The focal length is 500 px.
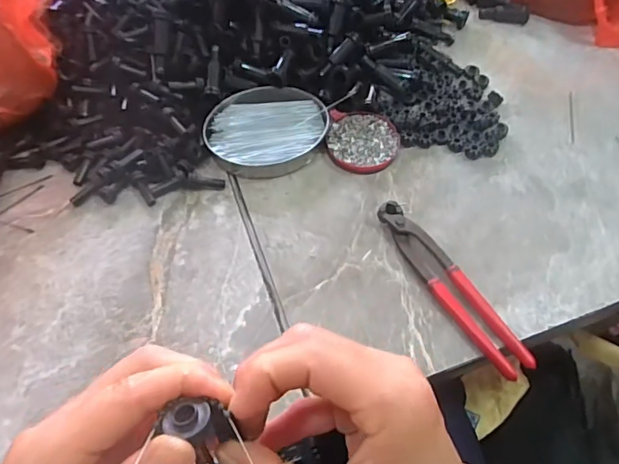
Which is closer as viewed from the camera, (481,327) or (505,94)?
(481,327)

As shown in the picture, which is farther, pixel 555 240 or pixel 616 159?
pixel 616 159

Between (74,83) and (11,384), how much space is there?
32.4 cm

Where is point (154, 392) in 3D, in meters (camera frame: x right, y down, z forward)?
(-0.061, 0.064, 0.201)

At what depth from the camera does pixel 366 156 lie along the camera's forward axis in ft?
1.819

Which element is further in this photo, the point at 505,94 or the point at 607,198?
the point at 505,94

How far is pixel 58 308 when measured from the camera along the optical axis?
466 mm

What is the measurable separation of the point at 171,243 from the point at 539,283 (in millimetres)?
363

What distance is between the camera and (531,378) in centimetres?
62.7

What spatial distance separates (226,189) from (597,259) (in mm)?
387

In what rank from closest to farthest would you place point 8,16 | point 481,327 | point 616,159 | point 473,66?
1. point 481,327
2. point 8,16
3. point 616,159
4. point 473,66

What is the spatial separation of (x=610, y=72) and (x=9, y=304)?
737 millimetres

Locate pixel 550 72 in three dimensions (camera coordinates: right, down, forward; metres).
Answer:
(0.311, -0.207, 0.638)

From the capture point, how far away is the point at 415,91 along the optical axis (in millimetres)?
597

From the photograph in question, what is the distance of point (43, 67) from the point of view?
1.762ft

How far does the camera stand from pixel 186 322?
1.504 feet

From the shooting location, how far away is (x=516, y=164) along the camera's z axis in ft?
1.826

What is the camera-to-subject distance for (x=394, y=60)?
61.3 cm

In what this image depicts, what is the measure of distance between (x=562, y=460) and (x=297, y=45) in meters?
0.580

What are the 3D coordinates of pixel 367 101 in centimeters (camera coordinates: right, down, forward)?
(6.8, -15.2, 58.2)

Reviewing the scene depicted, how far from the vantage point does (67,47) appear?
1.840ft

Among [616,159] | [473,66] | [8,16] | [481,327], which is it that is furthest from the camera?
[473,66]

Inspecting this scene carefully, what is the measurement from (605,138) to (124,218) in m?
0.550
